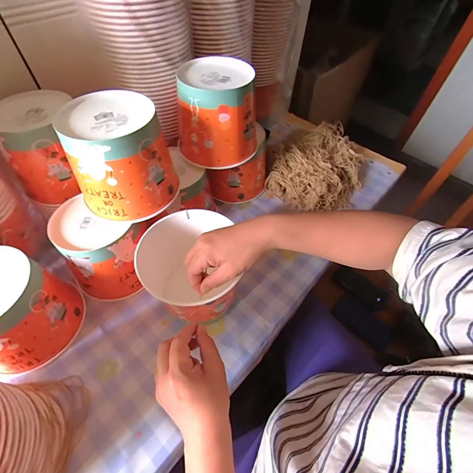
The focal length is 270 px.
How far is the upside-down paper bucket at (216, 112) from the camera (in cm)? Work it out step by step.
Opposite edges: (216, 56), (216, 169)
Real size ≈ 20.8 cm
Apparent size = 169 − 56 = 113 px
Distance from the camera = focal length × real size ÷ apparent size = 270 × 20.8 ÷ 113 = 49.7 cm
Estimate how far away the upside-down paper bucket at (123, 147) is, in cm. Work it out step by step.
Opposite edges: (93, 92), (148, 219)
Real size ≈ 21.2 cm
Apparent size = √((148 − 93)² + (219 − 92)²) = 138 px
Distance from the camera = focal length × real size ÷ apparent size = 270 × 21.2 ÷ 138 = 41.5 cm
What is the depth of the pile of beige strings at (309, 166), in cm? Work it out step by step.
Opposite edges: (269, 166), (362, 166)
Real size ≈ 23.4 cm
Apparent size = 362 − 269 = 93 px
Distance from the camera = focal length × real size ÷ apparent size = 270 × 23.4 ÷ 93 = 67.9 cm
